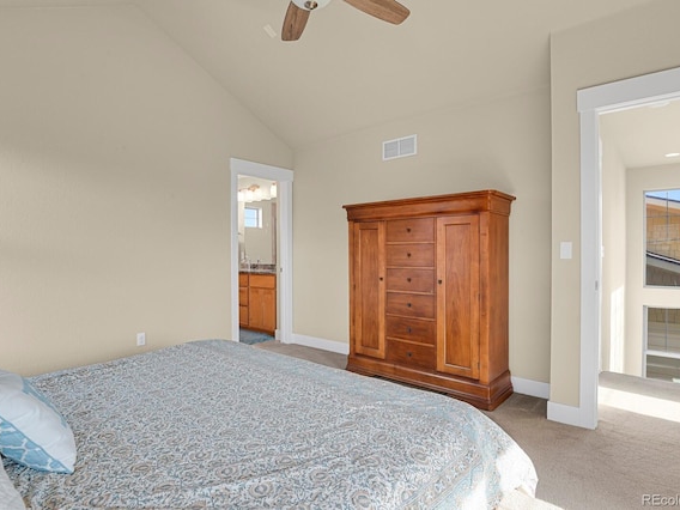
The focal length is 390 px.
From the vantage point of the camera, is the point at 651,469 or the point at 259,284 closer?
the point at 651,469

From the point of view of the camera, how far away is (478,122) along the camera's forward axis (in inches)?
140

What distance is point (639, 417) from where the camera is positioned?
278 cm

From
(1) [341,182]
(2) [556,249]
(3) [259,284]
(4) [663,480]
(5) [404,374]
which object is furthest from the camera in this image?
(3) [259,284]

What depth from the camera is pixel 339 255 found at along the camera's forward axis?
4.62 meters

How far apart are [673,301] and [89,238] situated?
6.96m

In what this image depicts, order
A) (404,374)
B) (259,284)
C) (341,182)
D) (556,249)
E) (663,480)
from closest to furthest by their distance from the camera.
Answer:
1. (663,480)
2. (556,249)
3. (404,374)
4. (341,182)
5. (259,284)

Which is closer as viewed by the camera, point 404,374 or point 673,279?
point 404,374

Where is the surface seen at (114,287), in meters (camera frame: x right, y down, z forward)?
(-1.98, 0.29, 3.39)

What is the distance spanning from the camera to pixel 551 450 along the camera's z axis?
2.32 m

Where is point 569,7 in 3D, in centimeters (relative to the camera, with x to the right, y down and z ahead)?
(151, -163, 257)

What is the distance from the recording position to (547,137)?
10.4 ft

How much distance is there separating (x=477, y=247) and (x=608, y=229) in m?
2.24

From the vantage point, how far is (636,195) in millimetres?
5614

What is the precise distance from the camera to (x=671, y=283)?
536cm

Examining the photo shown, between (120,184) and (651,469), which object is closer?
(651,469)

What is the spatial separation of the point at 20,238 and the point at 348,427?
9.80 feet

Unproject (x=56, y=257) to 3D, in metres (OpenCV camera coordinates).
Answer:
(-2.25, 0.02, 3.07)

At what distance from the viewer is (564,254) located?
9.05ft

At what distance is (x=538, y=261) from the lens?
3.25 meters

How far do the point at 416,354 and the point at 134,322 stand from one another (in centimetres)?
253

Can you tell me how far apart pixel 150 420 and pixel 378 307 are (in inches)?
96.2

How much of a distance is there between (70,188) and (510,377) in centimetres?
399
